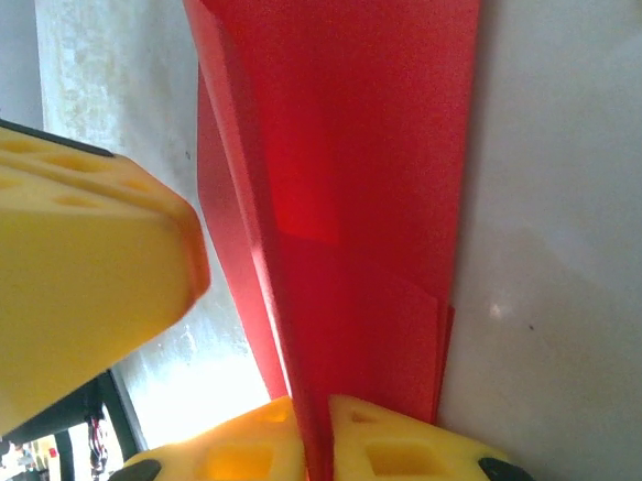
Say the depth of the point at (118, 384). [centimetres] No need to be exact. Number only.
=> 31
Depth reading at the point at (332, 277) (centimetres)? No need to be exact. Number only.
=> 9
How much depth separates the point at (32, 250) from the point at (264, 365) (centimetres)? No need to be exact. Number only.
=> 7
What depth does the camera see the point at (585, 265) at (centimetres)? No need to be exact. Number only.
=> 6
Need depth of the point at (394, 122) from the camera. [centimetres] No need to be exact. Number only.
=> 8
So how far away from us is the point at (356, 184) in this picture (centimetres)? No need to be exact. Number only.
=> 9
Can you estimate how far the point at (332, 277) is from the point at (356, 184) (centimetres)? No need to be exact. Number only.
=> 2
